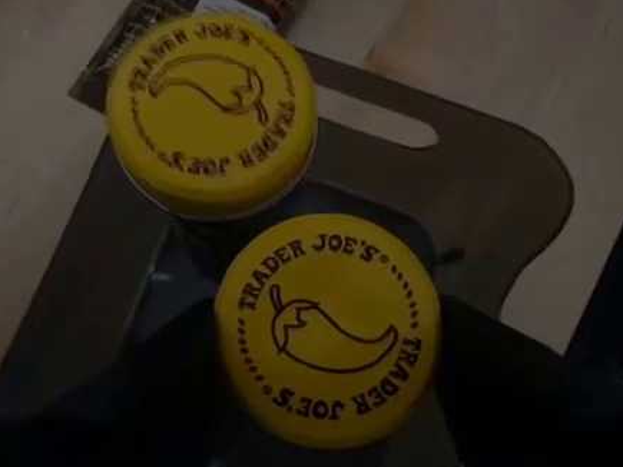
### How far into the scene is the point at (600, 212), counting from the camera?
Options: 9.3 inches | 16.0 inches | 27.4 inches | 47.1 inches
9.3 inches

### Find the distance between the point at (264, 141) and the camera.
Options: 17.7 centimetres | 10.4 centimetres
10.4 centimetres

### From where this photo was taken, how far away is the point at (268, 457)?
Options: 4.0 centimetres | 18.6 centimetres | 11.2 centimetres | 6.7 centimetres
18.6 centimetres

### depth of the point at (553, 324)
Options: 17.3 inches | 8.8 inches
8.8 inches

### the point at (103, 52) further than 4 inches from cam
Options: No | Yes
Yes

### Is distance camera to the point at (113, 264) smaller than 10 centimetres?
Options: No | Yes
No

